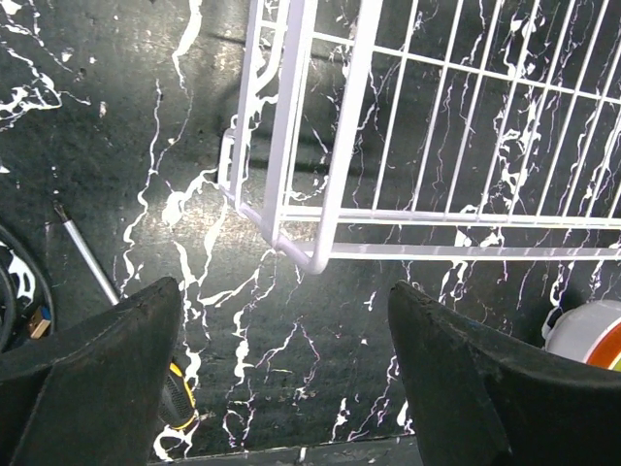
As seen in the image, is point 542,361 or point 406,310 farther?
point 406,310

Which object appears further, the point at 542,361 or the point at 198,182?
the point at 198,182

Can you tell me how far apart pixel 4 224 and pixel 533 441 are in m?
0.239

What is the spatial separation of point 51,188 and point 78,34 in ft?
0.253

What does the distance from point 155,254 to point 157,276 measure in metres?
0.014

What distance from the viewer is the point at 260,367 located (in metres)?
0.297

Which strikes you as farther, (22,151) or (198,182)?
(198,182)

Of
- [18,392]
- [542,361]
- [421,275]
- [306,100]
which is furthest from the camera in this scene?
[421,275]

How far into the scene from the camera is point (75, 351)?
7.9 cm

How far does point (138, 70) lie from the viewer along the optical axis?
8.24 inches

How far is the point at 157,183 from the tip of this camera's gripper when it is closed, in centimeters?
12.0

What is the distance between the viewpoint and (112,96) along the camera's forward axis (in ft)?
0.683

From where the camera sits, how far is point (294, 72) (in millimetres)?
132

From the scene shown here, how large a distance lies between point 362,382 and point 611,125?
0.298 m

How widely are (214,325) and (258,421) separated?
94 millimetres

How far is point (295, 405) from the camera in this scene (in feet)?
1.052

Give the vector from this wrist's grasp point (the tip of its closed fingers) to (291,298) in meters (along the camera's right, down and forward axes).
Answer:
(-0.003, 0.026, 0.140)

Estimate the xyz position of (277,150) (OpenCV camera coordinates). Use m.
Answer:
(-0.011, -0.028, 0.142)

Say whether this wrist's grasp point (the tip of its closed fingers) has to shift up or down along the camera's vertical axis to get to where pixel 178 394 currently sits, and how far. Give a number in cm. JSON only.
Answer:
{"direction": "down", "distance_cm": 8.0}

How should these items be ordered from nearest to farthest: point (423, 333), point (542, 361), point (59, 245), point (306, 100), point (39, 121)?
point (542, 361) < point (423, 333) < point (39, 121) < point (59, 245) < point (306, 100)

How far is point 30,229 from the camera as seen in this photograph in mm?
211

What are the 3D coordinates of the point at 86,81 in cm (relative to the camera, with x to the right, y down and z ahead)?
(-11.1, -7.5, 20.2)

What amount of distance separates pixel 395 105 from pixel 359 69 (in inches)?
6.95

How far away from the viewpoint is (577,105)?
13.27 inches

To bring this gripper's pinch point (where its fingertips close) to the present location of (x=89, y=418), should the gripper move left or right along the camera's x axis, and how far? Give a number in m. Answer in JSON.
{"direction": "left", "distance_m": 0.034}

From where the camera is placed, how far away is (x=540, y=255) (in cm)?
21.2

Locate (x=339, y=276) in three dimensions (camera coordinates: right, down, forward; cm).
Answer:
(2.0, 3.1, 29.9)
